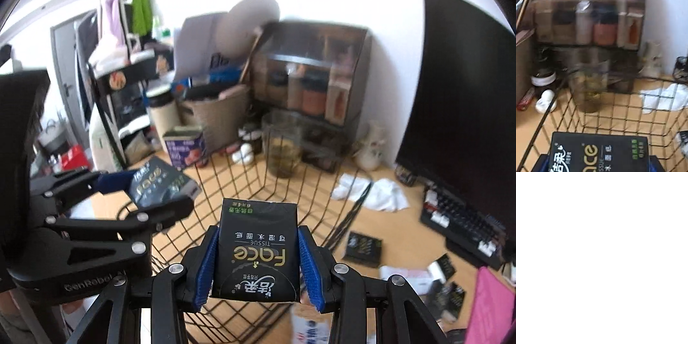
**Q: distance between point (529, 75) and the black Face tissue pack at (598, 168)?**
About 0.386 meters

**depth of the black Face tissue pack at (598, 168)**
About 0.096 meters

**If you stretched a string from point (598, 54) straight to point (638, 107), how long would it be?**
About 0.144 meters

